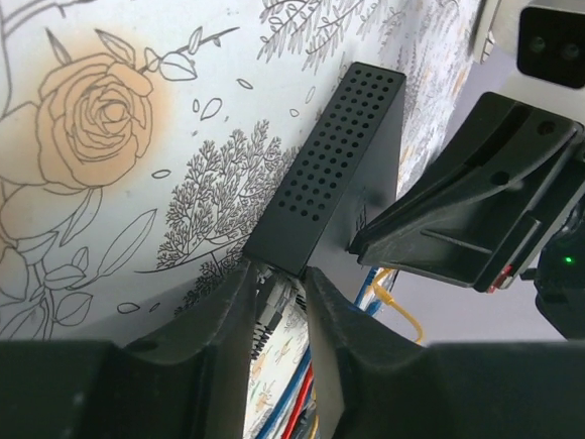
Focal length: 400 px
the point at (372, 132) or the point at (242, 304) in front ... The point at (242, 304).
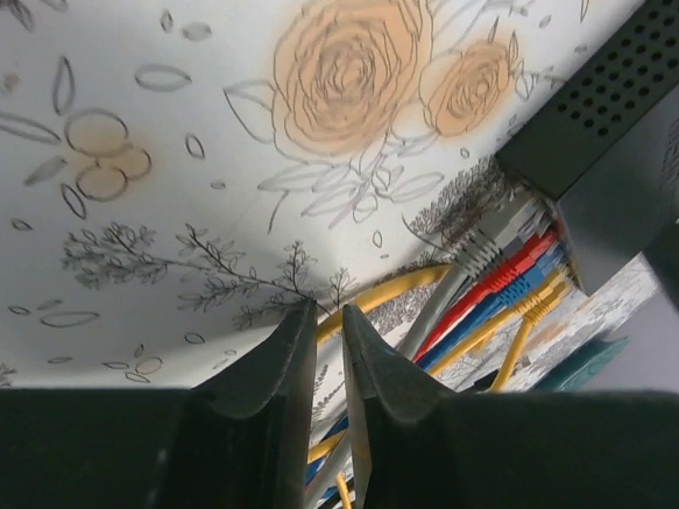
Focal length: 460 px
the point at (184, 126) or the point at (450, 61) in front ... The point at (184, 126).
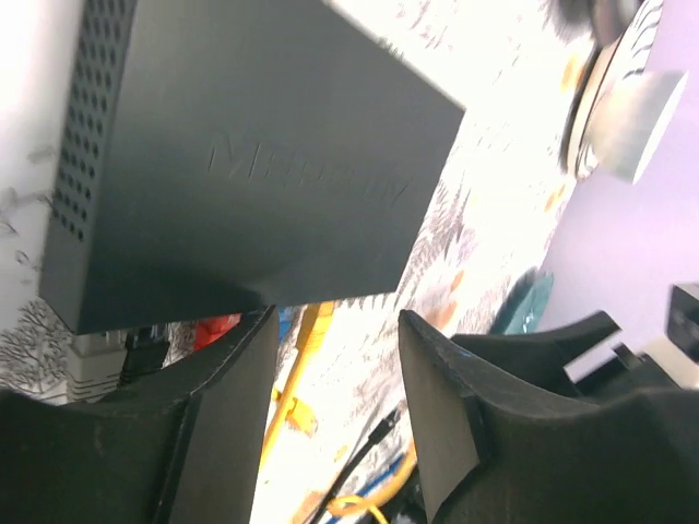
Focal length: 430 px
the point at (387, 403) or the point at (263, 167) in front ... The point at (263, 167).
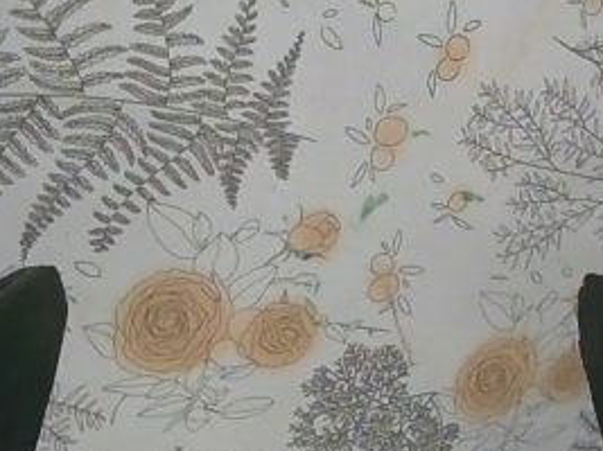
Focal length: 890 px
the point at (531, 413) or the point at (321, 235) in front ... The point at (321, 235).
